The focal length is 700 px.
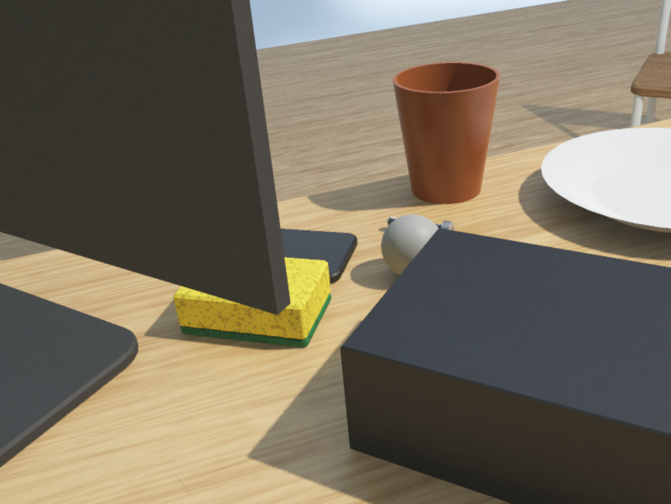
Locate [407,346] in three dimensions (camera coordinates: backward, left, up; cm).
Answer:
(-33.4, -3.4, -4.5)

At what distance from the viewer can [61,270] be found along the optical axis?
1.862 feet

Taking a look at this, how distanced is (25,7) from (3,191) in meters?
0.093

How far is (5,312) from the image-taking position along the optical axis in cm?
50.0

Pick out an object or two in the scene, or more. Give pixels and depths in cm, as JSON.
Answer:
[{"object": "ball", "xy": [405, 240], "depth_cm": 48.8}, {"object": "cup", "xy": [446, 127], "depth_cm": 57.0}]

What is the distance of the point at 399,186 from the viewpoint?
0.656 metres

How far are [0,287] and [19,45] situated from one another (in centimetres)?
33.1

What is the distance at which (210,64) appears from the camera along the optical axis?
0.207m

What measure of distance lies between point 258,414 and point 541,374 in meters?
0.168

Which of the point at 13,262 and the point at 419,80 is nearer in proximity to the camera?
the point at 13,262

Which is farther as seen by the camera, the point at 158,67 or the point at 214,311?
the point at 214,311

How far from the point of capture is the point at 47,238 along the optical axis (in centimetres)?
30.1

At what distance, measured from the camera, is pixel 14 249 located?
2.534m

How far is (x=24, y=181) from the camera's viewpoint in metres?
0.290

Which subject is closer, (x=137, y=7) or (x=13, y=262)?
(x=137, y=7)

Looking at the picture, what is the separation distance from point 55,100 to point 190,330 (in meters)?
0.243

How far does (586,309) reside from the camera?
0.348m

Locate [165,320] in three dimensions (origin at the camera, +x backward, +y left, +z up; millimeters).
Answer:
(-493, 120, -48)
